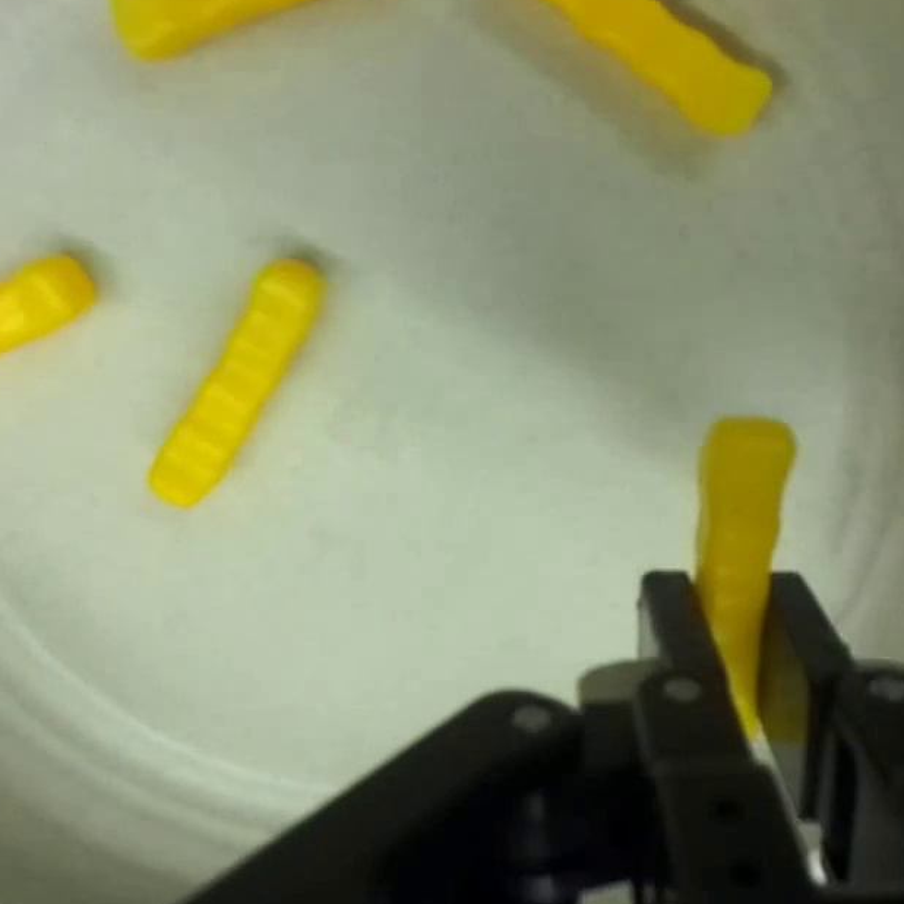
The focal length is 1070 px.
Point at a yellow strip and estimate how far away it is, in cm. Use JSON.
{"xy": [212, 429], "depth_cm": 20.6}
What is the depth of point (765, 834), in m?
0.094
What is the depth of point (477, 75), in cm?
19.1
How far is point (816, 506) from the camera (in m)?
0.218
